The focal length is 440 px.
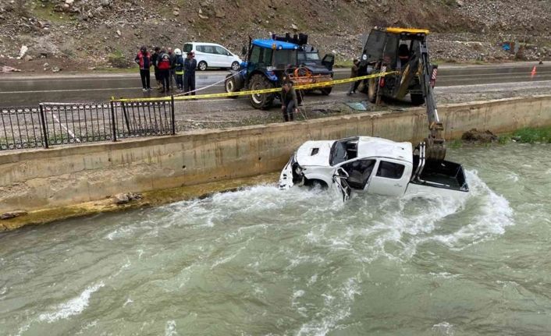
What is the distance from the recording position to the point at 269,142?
12234mm

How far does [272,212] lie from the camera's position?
398 inches

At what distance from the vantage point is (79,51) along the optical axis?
75.5 ft

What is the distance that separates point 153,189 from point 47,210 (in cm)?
234

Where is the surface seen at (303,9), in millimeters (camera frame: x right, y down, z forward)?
(2098, -11667, 32688)

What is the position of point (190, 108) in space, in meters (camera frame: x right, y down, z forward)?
(-2.70, -1.87, 14.02)

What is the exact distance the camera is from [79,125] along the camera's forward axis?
1077 centimetres

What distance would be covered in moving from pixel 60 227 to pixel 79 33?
17.9 metres

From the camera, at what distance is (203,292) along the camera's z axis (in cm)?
738

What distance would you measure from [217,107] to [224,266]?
288 inches

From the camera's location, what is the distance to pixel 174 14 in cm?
2727

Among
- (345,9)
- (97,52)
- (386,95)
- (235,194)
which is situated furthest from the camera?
(345,9)

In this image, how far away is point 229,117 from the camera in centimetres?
1309

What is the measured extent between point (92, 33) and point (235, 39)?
8506 millimetres

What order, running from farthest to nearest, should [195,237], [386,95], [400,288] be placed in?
[386,95] > [195,237] > [400,288]

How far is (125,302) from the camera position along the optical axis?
7.09 meters

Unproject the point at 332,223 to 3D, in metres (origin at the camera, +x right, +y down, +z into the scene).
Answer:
(1.23, 1.20, 9.62)

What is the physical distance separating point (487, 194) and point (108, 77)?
16.1m

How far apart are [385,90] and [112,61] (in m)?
14.6

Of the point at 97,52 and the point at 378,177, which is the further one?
the point at 97,52

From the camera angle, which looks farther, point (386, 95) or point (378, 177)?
point (386, 95)

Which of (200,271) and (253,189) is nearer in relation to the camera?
(200,271)

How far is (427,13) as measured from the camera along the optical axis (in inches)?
1529
